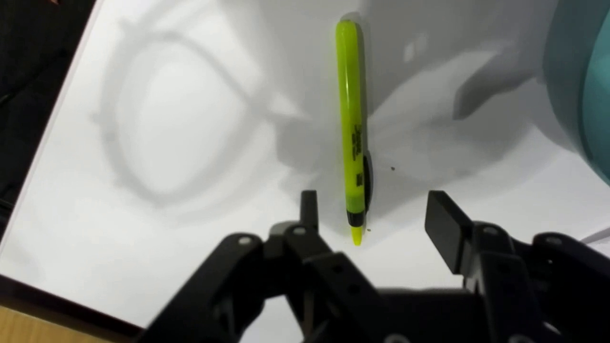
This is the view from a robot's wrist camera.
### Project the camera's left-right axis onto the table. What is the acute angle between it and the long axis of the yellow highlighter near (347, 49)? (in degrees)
Around 84 deg.

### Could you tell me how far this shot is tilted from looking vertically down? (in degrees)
Around 32 deg.

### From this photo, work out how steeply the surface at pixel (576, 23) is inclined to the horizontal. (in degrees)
Around 72 deg.

